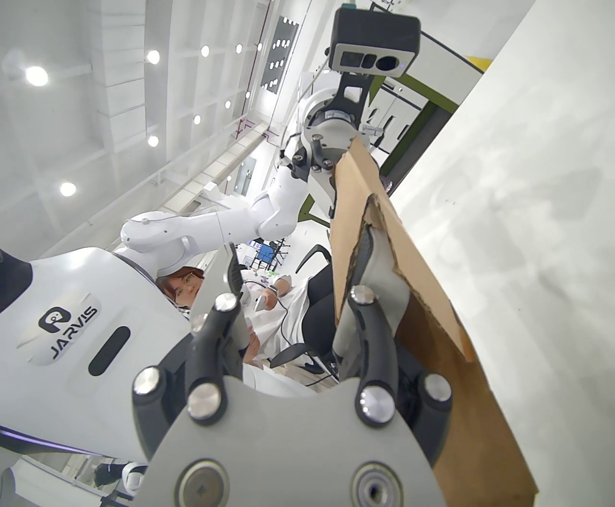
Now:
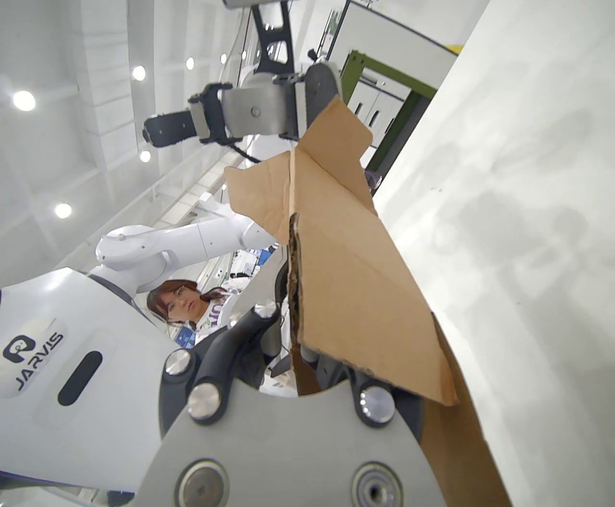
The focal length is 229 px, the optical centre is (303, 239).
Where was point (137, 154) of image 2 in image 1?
[145, 138]
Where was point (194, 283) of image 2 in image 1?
[201, 271]
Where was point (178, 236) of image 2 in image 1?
[198, 223]
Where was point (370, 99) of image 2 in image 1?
[386, 104]
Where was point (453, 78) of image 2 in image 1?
[474, 98]
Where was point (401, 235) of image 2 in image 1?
[413, 241]
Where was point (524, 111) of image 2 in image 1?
[539, 139]
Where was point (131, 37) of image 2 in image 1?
[148, 20]
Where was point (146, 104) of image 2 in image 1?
[158, 88]
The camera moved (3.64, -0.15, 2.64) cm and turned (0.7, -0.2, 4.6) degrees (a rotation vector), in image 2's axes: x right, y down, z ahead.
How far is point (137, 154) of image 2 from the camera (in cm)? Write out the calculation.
Match in image 1: (145, 138)
Lens distortion: too large to triangulate
Estimated depth ≈ 434.9 cm
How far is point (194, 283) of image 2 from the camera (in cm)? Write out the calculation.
Match in image 1: (201, 271)
Lens distortion: small
Without the rotation = (201, 271) rotated by (-0.7, 0.2, -4.6) degrees = (205, 282)
Shift in x = 205 - 194 = 11 px
Pixels from centre = 205 - 303 = -98 px
Depth = (focal length × move right - pixels from centre × move ahead) / shift = (229 × 3.64 - (-98) × 2.64) / 11 = (833.56 - (-258.72)) / 11 = 1092.28 / 11 = 99.3 cm
